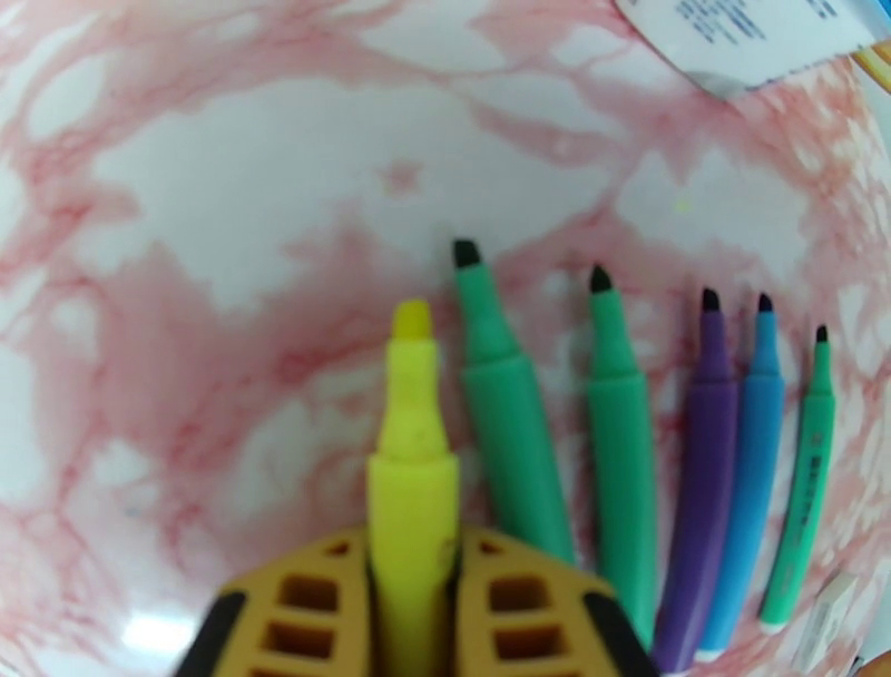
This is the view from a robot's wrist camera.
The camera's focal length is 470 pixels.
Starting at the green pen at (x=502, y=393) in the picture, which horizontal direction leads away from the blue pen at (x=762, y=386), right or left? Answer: left
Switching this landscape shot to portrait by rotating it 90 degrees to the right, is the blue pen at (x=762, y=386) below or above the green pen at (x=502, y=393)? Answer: below
